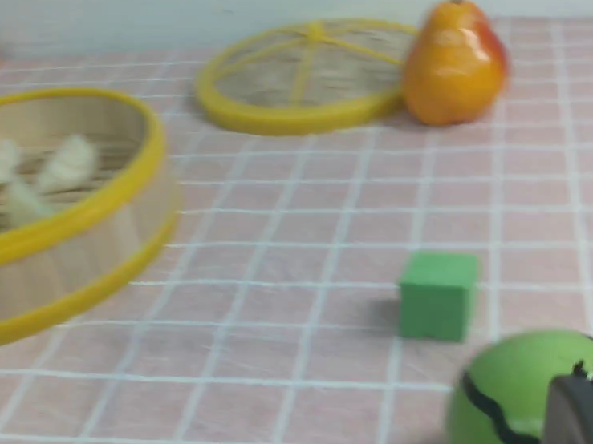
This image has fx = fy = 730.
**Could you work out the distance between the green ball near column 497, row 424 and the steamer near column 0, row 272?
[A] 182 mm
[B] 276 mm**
[B]

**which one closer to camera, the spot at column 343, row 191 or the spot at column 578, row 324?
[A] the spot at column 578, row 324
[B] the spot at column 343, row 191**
[A]

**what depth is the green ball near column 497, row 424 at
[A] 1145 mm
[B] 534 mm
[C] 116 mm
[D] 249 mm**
[D]

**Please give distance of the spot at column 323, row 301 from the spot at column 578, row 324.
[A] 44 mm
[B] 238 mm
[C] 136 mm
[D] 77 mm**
[C]

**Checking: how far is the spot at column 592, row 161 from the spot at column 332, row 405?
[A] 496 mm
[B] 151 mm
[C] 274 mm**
[C]

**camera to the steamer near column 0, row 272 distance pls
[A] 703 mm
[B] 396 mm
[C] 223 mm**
[B]

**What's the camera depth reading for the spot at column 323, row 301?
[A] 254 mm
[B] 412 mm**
[B]

